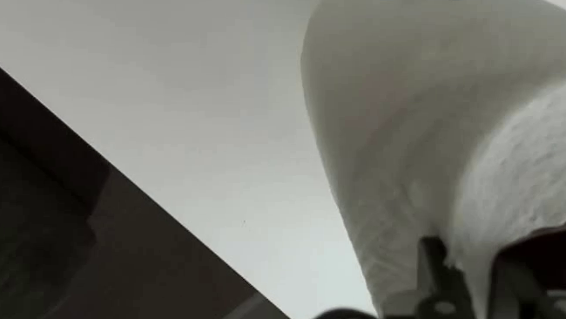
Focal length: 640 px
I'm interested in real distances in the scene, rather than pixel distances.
* **Euclidean point (x=515, y=200)–point (x=10, y=3):** 38.9 cm
* **point (x=447, y=216) z-depth:** 15.8 cm
* **point (x=106, y=237) distance from point (x=134, y=110):** 102.2 cm
* **point (x=407, y=236) distance to camera:** 17.7 cm
* **estimated depth of point (x=260, y=23):** 45.8 cm
* **point (x=10, y=3) camera range:** 44.7 cm
* **nearer of point (x=106, y=237) and point (x=515, y=200):** point (x=515, y=200)
